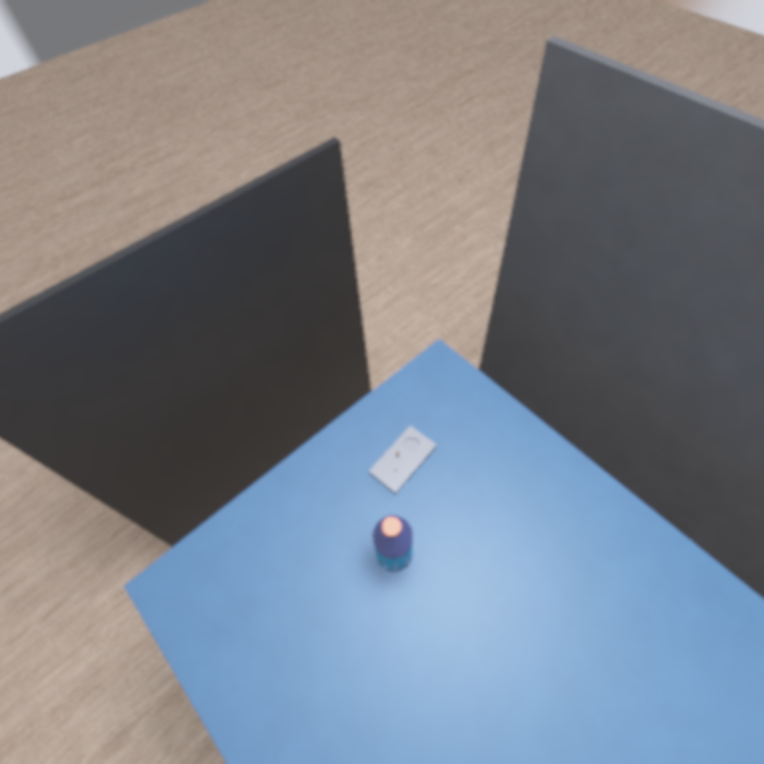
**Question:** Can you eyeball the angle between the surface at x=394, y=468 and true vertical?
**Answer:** around 90 deg

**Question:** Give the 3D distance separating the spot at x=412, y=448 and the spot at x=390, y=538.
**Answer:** around 28 centimeters

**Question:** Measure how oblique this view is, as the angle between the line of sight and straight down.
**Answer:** around 33 deg

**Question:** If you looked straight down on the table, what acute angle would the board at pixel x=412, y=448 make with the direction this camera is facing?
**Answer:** around 45 deg

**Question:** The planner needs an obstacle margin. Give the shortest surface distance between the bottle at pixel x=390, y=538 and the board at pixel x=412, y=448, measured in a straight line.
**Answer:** around 8 centimeters

